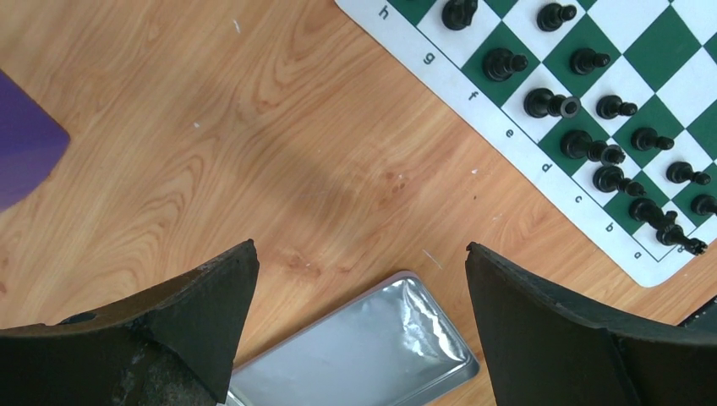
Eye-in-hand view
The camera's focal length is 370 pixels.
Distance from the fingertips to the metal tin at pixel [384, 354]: 0.18 metres.
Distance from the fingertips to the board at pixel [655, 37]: 0.23 metres.
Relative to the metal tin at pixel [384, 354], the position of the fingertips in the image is higher.
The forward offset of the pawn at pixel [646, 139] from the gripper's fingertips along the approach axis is 0.11 metres.
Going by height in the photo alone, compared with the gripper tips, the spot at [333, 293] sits lower.
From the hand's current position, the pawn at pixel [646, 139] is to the right.
